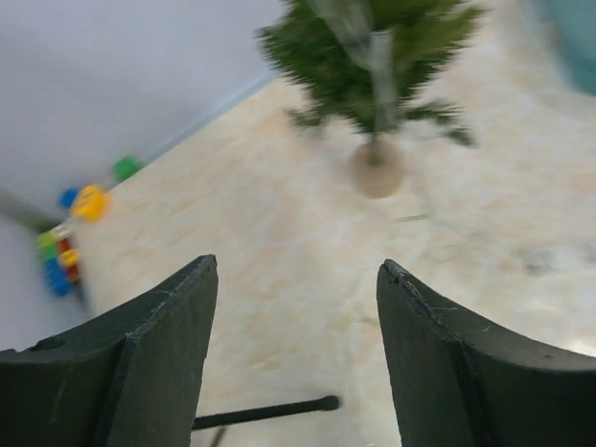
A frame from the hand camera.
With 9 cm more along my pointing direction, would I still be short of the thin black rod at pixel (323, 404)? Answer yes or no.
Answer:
no
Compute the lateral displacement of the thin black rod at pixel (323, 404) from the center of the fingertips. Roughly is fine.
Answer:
4 cm right
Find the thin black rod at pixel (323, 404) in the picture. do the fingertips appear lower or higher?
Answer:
higher
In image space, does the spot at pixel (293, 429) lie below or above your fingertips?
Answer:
below
